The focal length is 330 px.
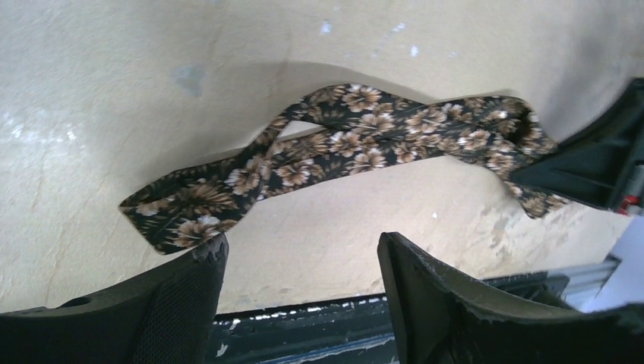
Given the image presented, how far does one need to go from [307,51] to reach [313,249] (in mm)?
155

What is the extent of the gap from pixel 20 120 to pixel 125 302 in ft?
0.458

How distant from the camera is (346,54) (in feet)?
0.686

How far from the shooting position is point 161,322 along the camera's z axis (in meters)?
0.087

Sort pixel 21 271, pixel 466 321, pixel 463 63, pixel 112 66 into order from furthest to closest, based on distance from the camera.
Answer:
pixel 463 63 > pixel 21 271 > pixel 112 66 > pixel 466 321

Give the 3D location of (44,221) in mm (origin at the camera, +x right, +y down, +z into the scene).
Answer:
(-155, 20, 176)

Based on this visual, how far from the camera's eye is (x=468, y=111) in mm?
267

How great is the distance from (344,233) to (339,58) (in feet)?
0.471

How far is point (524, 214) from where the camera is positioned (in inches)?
15.95

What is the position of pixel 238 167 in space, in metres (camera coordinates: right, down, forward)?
(-0.046, -0.009, 0.172)

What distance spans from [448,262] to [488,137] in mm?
163

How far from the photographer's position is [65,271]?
193 millimetres

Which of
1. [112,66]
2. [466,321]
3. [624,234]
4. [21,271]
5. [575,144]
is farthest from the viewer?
[624,234]

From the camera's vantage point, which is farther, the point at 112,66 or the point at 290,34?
the point at 290,34

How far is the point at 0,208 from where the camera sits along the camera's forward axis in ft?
0.542

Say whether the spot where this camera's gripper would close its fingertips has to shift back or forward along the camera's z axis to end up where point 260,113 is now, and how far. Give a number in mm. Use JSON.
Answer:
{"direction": "forward", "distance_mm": 53}

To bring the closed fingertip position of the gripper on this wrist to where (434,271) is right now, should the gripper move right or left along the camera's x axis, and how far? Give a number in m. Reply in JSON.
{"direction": "right", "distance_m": 0.040}

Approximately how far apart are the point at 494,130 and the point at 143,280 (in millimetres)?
293

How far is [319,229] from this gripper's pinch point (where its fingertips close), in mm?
119

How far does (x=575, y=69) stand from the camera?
0.319 m

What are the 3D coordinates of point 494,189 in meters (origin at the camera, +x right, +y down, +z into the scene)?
(0.182, 0.004, 0.352)

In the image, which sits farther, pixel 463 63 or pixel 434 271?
pixel 463 63

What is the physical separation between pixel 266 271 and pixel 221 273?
0.424ft

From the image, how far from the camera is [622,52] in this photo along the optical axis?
0.341 m

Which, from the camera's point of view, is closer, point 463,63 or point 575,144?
point 463,63

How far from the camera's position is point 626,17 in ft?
1.040

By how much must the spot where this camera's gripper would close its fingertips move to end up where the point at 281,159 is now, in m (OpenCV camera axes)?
(-0.023, -0.042, 0.069)
